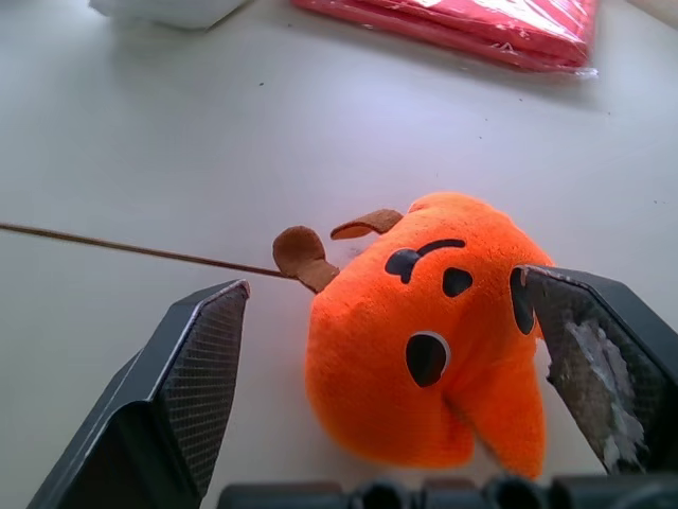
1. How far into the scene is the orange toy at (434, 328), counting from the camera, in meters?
Close to 0.112 meters.
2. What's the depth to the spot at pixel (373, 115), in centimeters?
Close to 22.8 centimeters.
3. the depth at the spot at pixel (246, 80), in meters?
Around 0.233 meters.
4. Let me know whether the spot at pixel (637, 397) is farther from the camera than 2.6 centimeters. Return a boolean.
true
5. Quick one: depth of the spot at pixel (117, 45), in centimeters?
I'd estimate 23.8 centimeters.
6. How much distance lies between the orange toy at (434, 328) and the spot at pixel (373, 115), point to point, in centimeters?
About 15.1 centimeters apart.
